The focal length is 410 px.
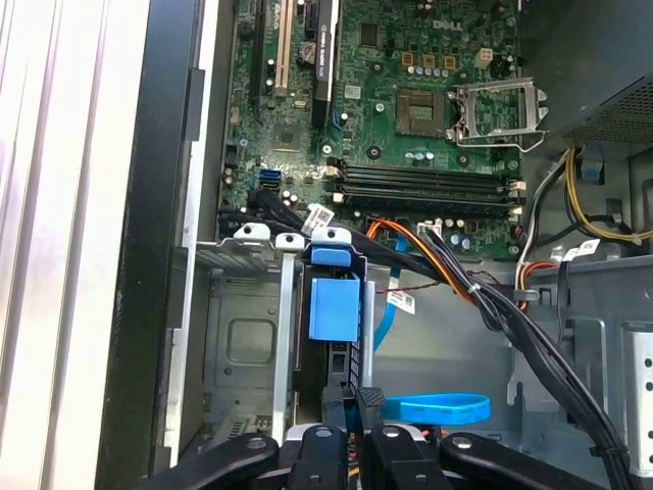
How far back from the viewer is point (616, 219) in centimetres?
34.5

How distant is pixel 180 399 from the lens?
0.509 feet

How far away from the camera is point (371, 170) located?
319 mm

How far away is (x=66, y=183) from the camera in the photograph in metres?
0.326

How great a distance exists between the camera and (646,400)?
173mm

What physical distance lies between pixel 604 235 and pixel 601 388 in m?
0.118

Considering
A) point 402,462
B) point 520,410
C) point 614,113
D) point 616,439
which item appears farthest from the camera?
point 520,410

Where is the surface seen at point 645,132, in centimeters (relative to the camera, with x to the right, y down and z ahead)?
(23.8, -8.8, 29.7)

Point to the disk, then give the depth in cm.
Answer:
(334, 307), 17.2 cm

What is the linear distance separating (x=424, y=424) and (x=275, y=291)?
185mm

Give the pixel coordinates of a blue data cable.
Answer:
(439, 409)

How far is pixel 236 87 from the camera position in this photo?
1.079 feet

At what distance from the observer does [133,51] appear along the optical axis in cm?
34.5

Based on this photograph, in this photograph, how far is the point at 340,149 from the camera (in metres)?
0.329

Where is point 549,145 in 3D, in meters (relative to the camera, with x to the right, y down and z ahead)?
(0.185, -0.087, 0.331)

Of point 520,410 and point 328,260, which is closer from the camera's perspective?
point 328,260

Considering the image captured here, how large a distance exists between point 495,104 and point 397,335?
0.697ft

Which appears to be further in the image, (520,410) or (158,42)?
(520,410)

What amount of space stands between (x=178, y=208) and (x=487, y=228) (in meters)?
0.256
